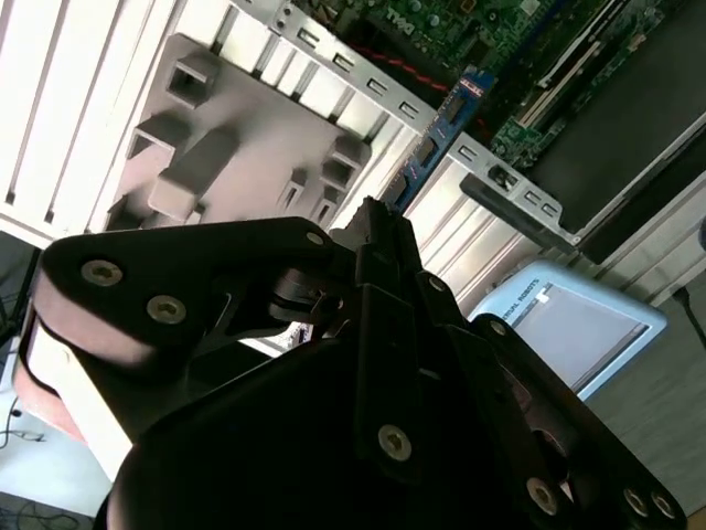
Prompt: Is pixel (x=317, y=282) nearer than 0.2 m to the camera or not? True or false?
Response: true

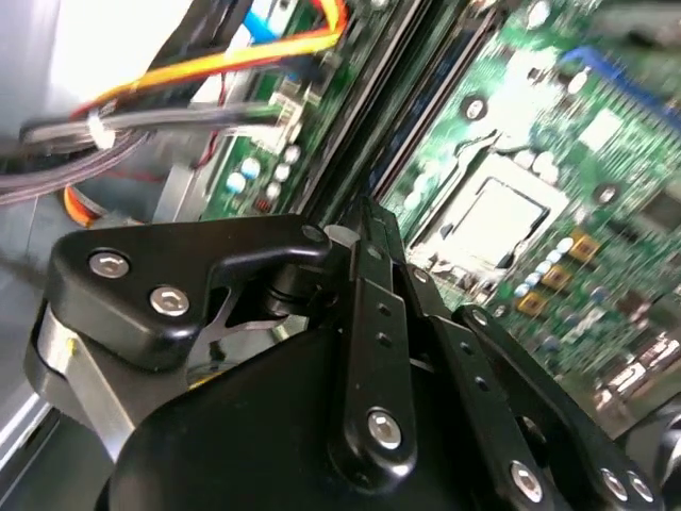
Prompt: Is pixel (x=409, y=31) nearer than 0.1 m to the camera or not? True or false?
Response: false

